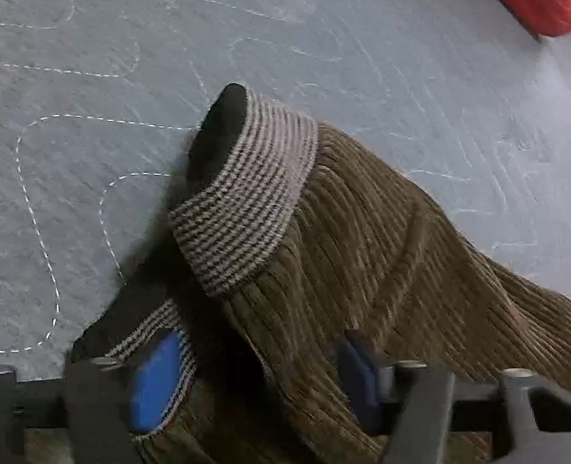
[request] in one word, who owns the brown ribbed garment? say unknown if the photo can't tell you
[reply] unknown
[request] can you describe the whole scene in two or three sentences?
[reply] a brown ribbed garment with striped cuffs is lying on a grey surface stitched with wavy lines. blurry dark gripper parts, with some blue on them, show along the bottom edge. a bit of something red peeks in at the top right corner.
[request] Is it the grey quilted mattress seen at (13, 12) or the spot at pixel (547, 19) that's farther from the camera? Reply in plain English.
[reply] The more distant is the spot at pixel (547, 19).
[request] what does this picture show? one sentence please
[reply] a brown ribbed piece of clothing with striped knit cuffs lies on a grey quilted surface, with blurry gripper parts in front of it.
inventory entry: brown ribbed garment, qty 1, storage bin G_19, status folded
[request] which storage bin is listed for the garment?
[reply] bin G_19
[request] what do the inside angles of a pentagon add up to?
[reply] 540 degrees
